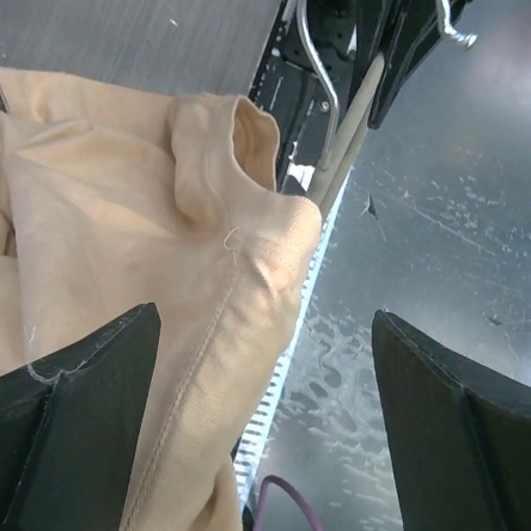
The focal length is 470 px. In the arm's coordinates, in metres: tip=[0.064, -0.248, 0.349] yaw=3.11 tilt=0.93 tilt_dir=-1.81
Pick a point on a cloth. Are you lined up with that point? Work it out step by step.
Cloth: at (80, 205)
Where the gripper would land, going straight down: (258, 309)
Offset right in the picture ≈ -0.078 m
Offset up in the picture ≈ 0.054 m
Picture right, in the arm's axes = (cos(yaw), sin(yaw)) = (cos(3.11), sin(3.11)) = (-1.000, 0.032)
Picture up, in the arm's axes = (-sin(yaw), cos(yaw)) = (-0.032, -1.000)
Move = offset right × picture right + offset up × picture up = -0.078 × (-1.000, 0.032) + 0.054 × (-0.032, -1.000) = (0.076, -0.056) m
New position = tip + move = (0.064, -0.248) + (0.076, -0.056) = (0.140, -0.304) m
Distance to move = √(0.076² + (-0.056)²) = 0.094 m
Lined up (within 0.02 m)? 0.094 ≥ 0.02, so no
